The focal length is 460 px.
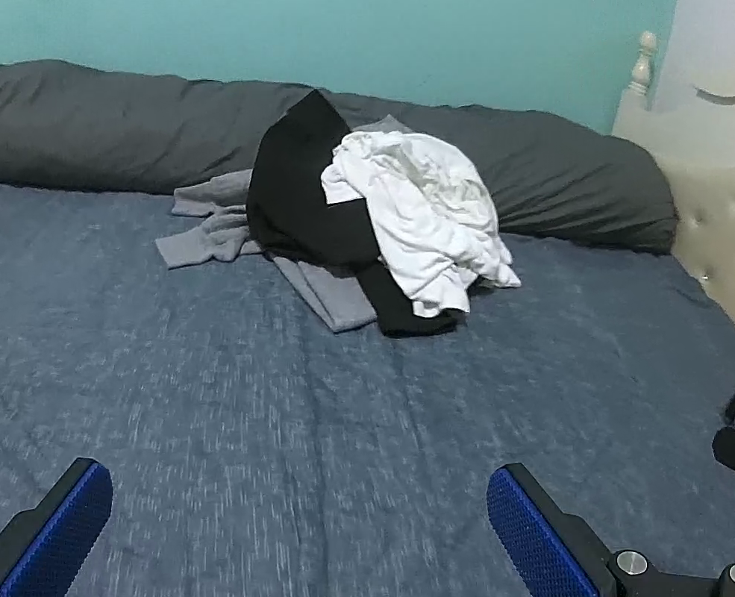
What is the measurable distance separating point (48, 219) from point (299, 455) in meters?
0.59

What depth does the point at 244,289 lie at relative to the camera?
0.61 meters

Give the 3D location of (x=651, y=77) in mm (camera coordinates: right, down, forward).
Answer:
(893, -671, 1094)

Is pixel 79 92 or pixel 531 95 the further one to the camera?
pixel 531 95

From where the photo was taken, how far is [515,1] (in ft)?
3.25

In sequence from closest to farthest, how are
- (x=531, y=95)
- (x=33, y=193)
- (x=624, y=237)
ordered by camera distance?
(x=33, y=193), (x=624, y=237), (x=531, y=95)

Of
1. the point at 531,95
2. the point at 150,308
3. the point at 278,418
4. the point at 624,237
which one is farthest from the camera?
the point at 531,95

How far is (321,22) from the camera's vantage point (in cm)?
97.0

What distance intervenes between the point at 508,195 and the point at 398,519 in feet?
2.30

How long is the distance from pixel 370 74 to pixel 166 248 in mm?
724

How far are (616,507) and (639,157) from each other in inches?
36.16

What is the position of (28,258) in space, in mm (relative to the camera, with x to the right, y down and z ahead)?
(-496, -67, 546)

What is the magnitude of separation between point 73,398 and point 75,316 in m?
0.14

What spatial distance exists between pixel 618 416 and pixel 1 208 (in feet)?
3.49

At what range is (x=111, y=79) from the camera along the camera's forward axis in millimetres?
793

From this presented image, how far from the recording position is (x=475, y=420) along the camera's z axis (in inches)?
20.04

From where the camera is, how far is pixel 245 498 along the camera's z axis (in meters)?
0.36

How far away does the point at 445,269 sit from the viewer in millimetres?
663

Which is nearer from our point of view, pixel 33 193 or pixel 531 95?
pixel 33 193

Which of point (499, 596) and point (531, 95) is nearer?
point (499, 596)

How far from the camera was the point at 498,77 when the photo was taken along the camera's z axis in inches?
43.84

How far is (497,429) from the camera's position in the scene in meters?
0.50

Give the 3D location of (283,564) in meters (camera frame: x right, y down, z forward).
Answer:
(-0.063, 0.215, 0.324)
